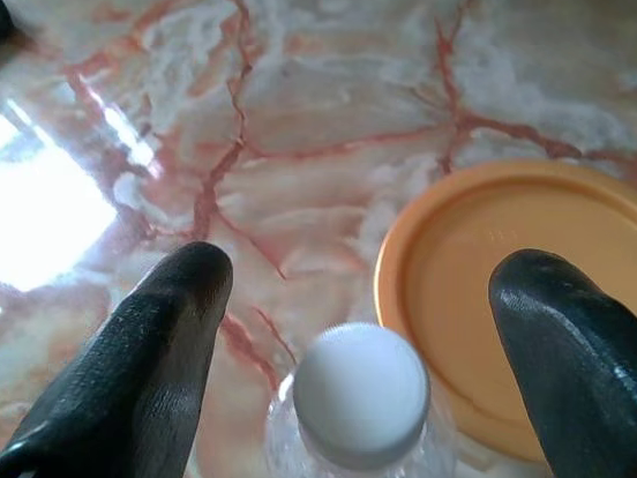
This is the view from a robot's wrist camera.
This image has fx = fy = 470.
Is the point at (109,289) less than 0.1 m away from where the picture was taken?
Answer: no
Do you think the point at (21,215) or the point at (263,29) is closer to the camera?
Answer: The point at (21,215) is closest.
Estimate the camera's range to the point at (328,395).
Answer: The depth is 0.099 m.
As seen in the photo, which lies farther from the camera: the point at (240,402) or the point at (88,94)?
Answer: The point at (88,94) is more distant.
What's the depth of the point at (134,0) in this frame?
Answer: Maybe 0.475 m.
